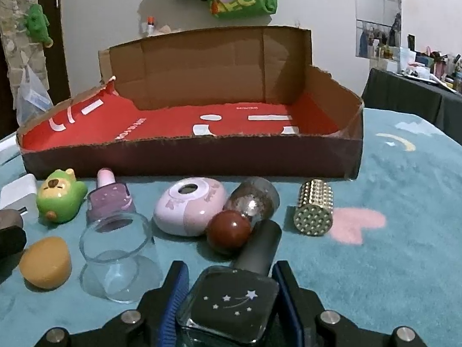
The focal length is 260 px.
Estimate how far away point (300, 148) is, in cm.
19.7
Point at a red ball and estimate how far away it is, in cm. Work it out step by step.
Pixel: (228, 232)
Edge pixels: (214, 250), (242, 214)
Size in pixels = sqrt((242 - 214)^2 + (250 - 214)^2) = 46 px
Physical size ≈ 2.5 cm
Depth = focal length * physical size / size in pixels = 260 * 2.5 / 46 = 14.1 cm
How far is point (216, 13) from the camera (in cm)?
99.7
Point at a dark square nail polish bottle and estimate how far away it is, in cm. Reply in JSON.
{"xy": [228, 311], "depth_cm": 8.7}
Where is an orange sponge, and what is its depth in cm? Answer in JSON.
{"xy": [45, 262], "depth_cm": 12.4}
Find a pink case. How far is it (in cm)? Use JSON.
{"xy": [188, 206], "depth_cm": 15.7}
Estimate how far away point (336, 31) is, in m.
1.088
